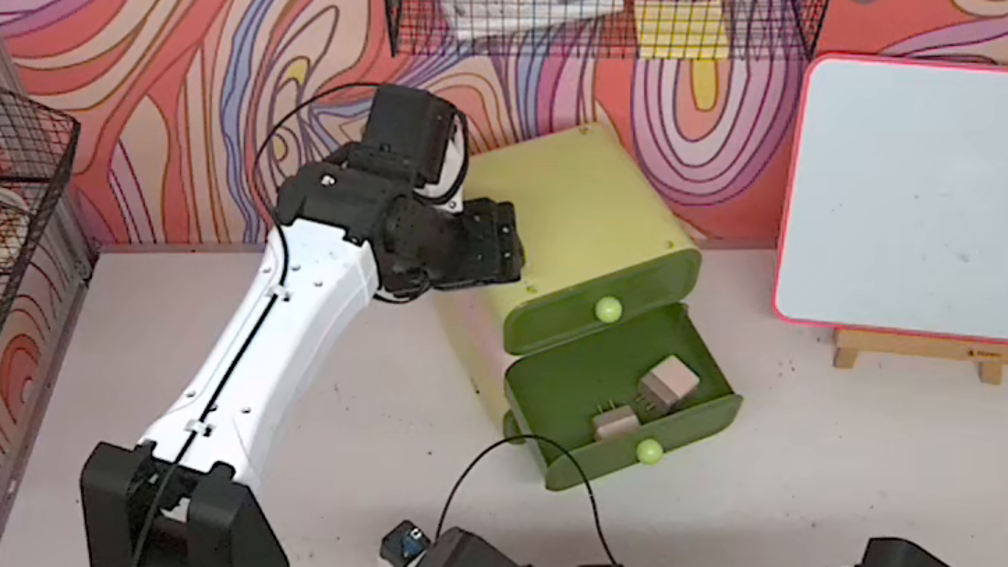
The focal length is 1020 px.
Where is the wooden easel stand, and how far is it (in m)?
(851, 346), 1.098 m
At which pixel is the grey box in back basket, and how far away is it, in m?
(515, 9), 0.908 m
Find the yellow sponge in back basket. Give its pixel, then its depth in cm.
(699, 20), 91.9 cm
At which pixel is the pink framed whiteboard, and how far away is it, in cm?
(925, 195), 102.7 cm
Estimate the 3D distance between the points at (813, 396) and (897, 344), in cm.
10.2
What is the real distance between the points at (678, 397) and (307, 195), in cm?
45.7
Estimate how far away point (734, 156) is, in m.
1.176
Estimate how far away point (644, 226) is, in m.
0.951
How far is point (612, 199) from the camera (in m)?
0.969
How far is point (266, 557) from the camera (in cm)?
56.8
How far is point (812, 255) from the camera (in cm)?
105.7
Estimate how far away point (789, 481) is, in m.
1.017
